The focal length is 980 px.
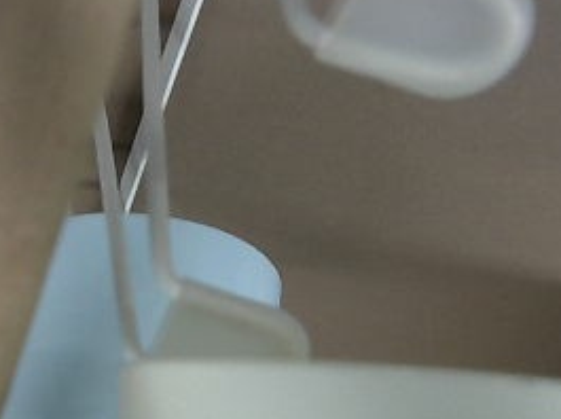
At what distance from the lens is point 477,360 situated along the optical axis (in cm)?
42.3

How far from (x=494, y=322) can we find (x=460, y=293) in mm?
27

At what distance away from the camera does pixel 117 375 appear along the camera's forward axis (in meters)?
0.196

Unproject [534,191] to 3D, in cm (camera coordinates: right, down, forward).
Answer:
(9.4, -0.6, 36.6)

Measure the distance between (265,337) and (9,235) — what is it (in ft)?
0.286

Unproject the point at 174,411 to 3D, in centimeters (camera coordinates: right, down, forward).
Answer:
(-1.2, 2.3, 10.8)

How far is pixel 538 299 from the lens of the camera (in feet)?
1.332

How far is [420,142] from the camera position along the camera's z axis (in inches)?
13.34

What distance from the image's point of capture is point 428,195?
1.166ft

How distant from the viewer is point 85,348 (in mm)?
198

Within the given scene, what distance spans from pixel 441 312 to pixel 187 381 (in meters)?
0.301

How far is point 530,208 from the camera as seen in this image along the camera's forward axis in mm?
371

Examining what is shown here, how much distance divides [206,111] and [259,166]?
1.18 inches

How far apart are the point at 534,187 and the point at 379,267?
6.4cm

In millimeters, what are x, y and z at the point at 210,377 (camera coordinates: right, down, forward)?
(-8, 18, 105)

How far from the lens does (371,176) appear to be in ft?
1.127

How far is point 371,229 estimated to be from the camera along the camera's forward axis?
1.181 ft
